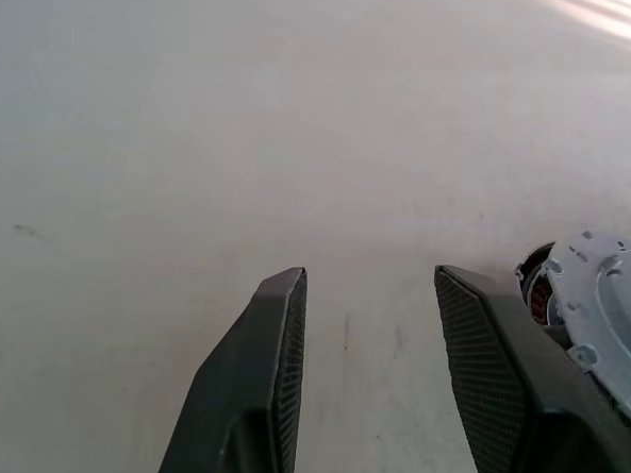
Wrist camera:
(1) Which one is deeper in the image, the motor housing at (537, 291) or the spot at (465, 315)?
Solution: Of the spot at (465, 315) and the motor housing at (537, 291), the camera is farther from the motor housing at (537, 291).
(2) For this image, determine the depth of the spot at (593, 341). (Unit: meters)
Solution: From the viewpoint of this photo, the spot at (593, 341) is 0.14 meters away.
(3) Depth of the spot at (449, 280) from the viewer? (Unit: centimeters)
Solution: The depth of the spot at (449, 280) is 9 centimeters.
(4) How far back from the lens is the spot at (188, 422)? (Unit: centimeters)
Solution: The range from the camera to the spot at (188, 422) is 6 centimeters.
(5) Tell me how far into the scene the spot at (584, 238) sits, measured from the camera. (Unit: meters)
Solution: From the viewpoint of this photo, the spot at (584, 238) is 0.17 meters away.
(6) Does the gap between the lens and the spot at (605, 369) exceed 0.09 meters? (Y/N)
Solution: Y
